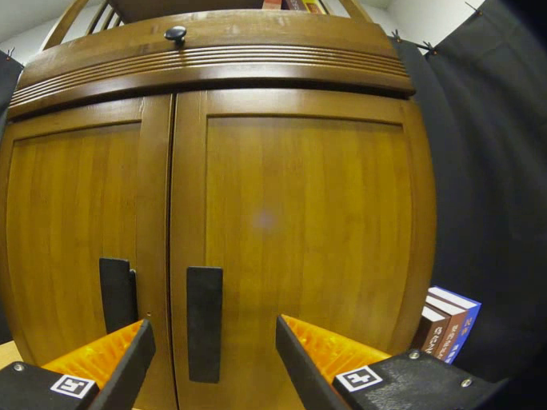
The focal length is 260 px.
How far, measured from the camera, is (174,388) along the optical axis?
233 millimetres

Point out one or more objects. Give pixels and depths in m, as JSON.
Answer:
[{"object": "wooden shoe cabinet", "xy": [209, 67], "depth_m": 0.236}]

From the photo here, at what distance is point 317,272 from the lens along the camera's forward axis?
0.249 metres

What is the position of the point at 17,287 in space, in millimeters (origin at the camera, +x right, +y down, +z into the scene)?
(-348, 143, 208)

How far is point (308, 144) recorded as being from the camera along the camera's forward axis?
25.3 centimetres

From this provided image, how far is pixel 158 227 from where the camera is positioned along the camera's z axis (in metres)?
0.239

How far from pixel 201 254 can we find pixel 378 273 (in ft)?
0.621

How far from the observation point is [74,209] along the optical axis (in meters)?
0.228

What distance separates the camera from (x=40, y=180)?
0.222 meters

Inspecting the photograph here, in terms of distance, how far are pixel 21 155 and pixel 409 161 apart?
1.634 feet

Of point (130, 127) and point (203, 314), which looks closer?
point (203, 314)

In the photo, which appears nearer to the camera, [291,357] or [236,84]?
[291,357]

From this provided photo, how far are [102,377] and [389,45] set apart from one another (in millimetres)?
455

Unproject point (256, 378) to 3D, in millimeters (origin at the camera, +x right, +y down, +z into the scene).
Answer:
(-3, 231, 239)

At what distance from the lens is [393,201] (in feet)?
0.847

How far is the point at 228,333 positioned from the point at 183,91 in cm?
30.3

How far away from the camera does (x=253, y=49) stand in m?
0.244
